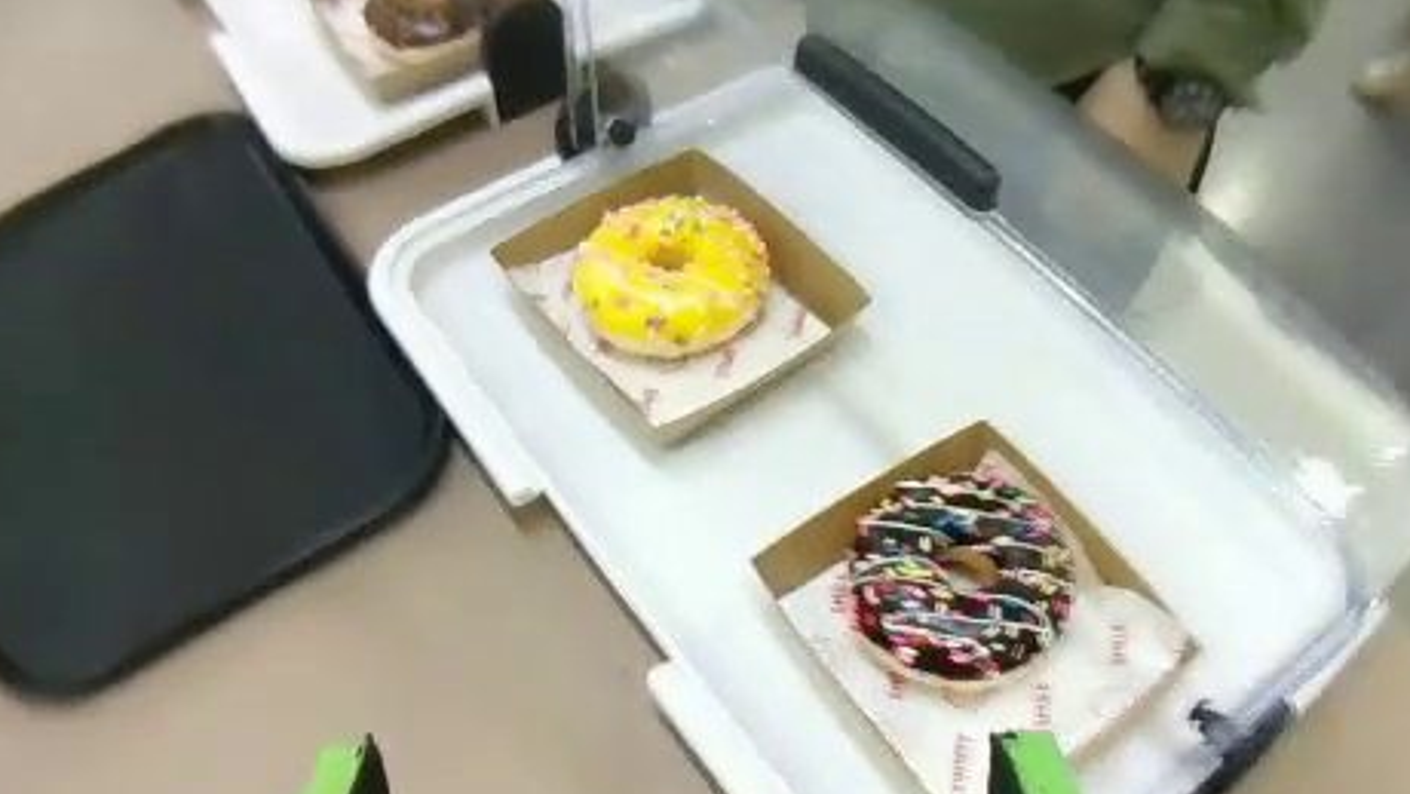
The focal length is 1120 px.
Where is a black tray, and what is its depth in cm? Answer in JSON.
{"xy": [209, 473], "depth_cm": 53.4}
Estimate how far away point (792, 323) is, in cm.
53.3
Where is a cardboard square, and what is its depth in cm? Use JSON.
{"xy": [1120, 651], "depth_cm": 39.9}
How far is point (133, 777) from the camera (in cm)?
44.4
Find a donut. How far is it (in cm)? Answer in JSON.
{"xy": [964, 633], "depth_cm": 40.1}
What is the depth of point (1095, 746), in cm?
38.6
